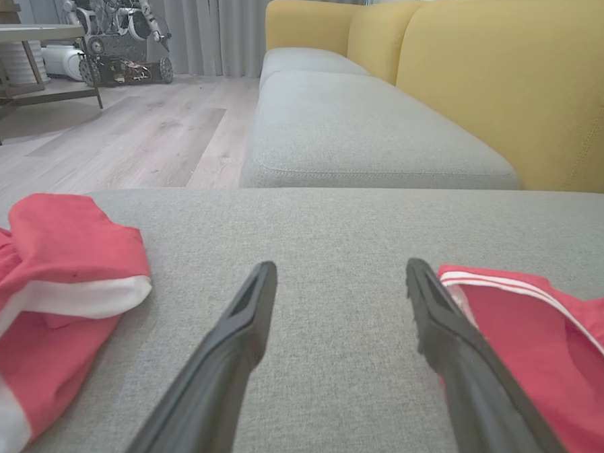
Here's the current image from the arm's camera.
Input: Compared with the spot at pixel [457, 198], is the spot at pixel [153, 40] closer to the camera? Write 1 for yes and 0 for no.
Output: 0
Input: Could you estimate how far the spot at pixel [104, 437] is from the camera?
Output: 169 millimeters
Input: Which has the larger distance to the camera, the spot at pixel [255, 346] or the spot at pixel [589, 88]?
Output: the spot at pixel [589, 88]
